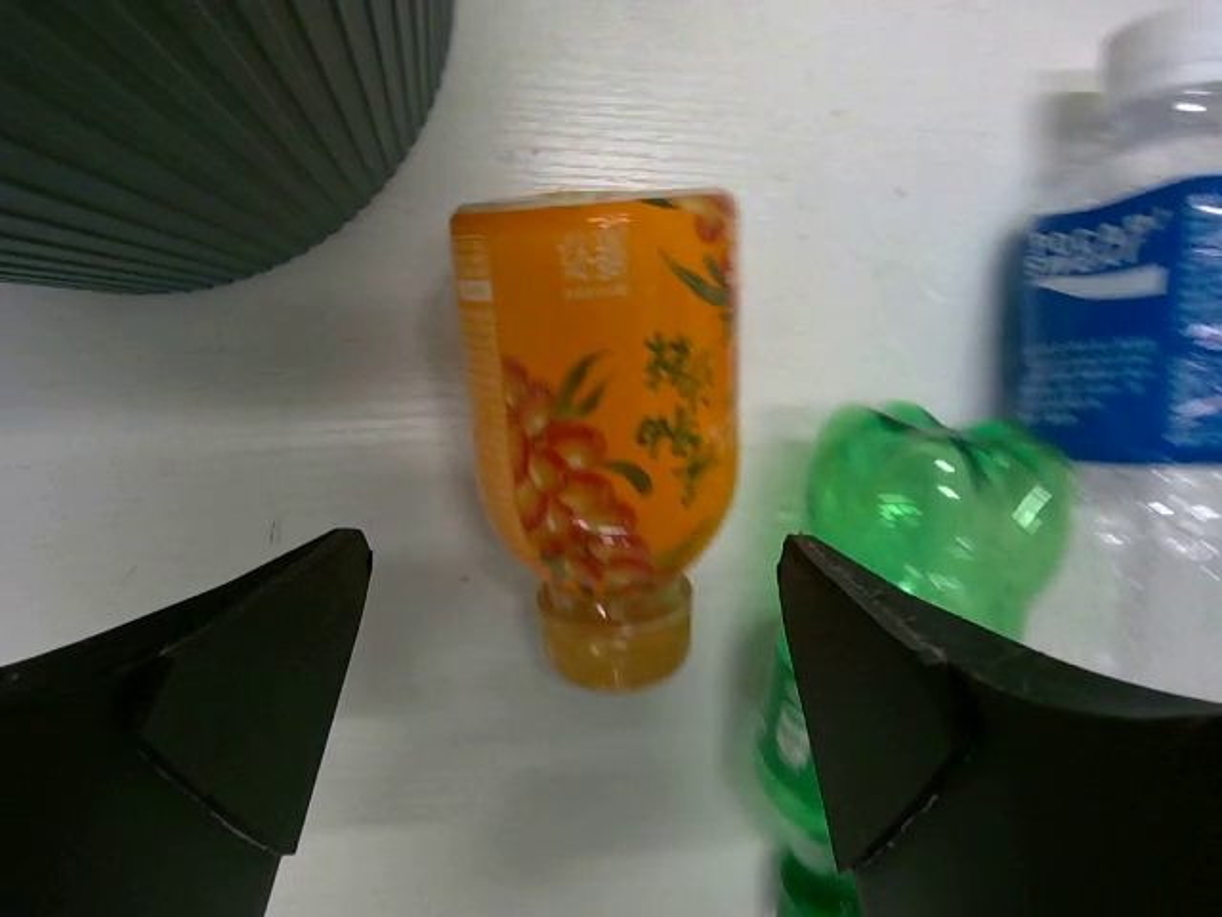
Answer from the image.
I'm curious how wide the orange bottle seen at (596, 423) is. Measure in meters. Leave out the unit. 0.058
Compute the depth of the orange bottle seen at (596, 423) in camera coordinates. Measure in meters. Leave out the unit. 0.148
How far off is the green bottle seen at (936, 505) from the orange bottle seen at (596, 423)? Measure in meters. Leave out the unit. 0.081
